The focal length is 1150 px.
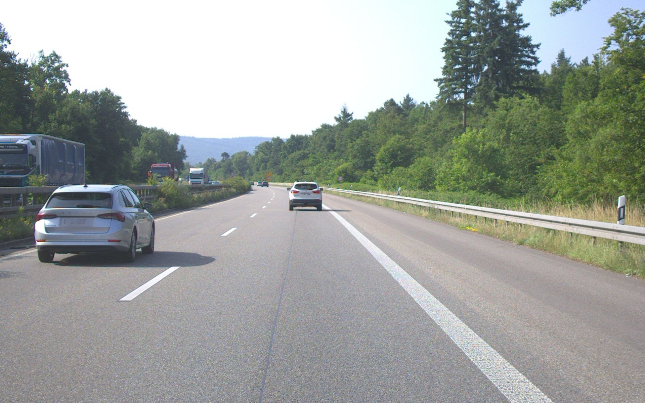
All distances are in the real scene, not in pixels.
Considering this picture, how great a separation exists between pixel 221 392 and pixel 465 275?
11.5 m

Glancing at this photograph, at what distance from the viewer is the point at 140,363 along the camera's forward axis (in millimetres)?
9806

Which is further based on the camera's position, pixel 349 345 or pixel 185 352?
pixel 349 345

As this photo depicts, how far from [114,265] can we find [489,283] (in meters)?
6.15

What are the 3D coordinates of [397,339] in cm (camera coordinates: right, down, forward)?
(78, 142, 1159)

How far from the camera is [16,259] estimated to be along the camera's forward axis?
22.4 metres

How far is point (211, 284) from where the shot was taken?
17261mm

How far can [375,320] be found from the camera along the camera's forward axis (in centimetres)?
1303

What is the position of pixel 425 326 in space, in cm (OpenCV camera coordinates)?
(114, 139, 1250)

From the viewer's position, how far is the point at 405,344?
1109 cm

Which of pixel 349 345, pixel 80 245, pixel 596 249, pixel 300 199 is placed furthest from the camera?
pixel 300 199

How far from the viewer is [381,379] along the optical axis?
9.14 meters

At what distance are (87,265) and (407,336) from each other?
35.0 feet

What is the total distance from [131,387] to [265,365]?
1421 mm

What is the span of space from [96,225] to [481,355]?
1002 cm

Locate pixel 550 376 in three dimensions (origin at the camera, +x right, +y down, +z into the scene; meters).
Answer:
(1.88, 1.45, 9.41)

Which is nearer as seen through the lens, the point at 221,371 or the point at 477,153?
the point at 221,371

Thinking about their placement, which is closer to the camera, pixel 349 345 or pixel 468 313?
pixel 349 345

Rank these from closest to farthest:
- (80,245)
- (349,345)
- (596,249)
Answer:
(349,345)
(80,245)
(596,249)

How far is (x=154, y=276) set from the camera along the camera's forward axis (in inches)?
728

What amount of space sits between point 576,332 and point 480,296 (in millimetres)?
3788

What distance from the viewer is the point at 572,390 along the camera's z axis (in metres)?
8.72

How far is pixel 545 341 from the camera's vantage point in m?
11.4
